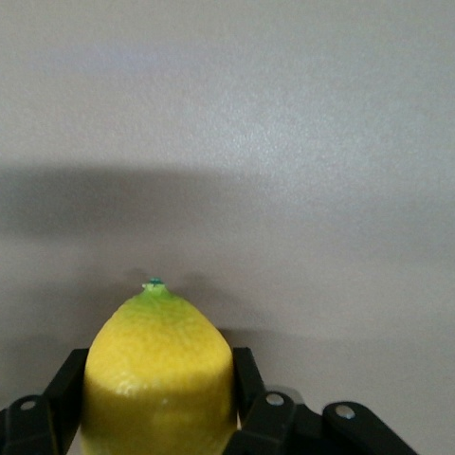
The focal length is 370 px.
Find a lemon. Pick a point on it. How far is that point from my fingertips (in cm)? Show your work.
Where the fingertips would meet: pixel (162, 362), depth ≈ 16.4 cm
Lemon: pixel (159, 383), depth ≈ 11.5 cm
Forward = object depth - fingertip depth = 11.5 - 16.4 = -4.9 cm
Right of the fingertips ≈ 0.2 cm
Down from the fingertips ≈ -1.1 cm
Distance = sqrt(forward^2 + right^2 + down^2) = sqrt((-4.9)^2 + 0.2^2 + (-1.1)^2) = 5.0 cm
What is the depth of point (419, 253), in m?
0.159
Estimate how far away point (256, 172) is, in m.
0.154
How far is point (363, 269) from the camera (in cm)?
16.0
